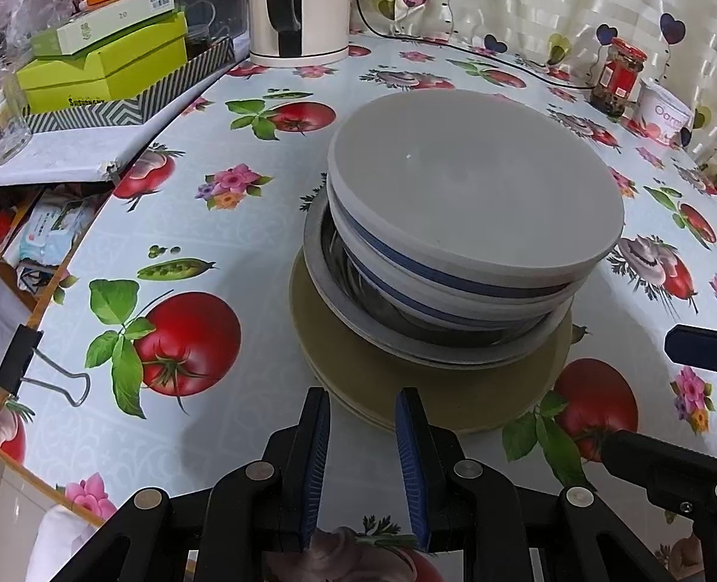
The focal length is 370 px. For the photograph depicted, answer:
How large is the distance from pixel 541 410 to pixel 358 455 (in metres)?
0.102

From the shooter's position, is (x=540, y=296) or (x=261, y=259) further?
(x=261, y=259)

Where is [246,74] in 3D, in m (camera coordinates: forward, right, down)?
(0.408, -0.145, -0.283)

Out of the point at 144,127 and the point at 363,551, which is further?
the point at 144,127

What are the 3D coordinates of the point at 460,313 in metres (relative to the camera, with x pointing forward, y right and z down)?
(0.110, 0.031, 0.007)

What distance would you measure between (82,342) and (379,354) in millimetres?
184

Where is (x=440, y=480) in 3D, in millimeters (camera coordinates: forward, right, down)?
(73, 18, 42)

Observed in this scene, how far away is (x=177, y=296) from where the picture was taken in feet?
0.681

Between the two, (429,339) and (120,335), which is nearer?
(429,339)

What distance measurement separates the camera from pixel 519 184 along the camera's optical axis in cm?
13.7

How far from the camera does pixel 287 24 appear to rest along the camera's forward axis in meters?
0.344

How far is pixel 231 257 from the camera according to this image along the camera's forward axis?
22.7cm

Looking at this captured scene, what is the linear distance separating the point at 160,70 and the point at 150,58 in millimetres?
27

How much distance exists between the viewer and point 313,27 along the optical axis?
15.18 inches

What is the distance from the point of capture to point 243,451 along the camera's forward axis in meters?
0.159

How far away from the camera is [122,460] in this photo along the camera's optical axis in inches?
5.81

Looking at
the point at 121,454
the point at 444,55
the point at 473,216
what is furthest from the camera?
the point at 444,55

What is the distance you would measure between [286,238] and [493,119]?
148 mm

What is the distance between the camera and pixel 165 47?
13.79 inches

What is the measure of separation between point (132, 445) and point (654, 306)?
367 mm

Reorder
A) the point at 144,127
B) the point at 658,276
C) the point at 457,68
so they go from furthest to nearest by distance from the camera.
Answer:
1. the point at 457,68
2. the point at 144,127
3. the point at 658,276

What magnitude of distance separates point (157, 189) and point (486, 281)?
0.275 m

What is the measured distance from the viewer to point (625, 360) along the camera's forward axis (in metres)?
0.196
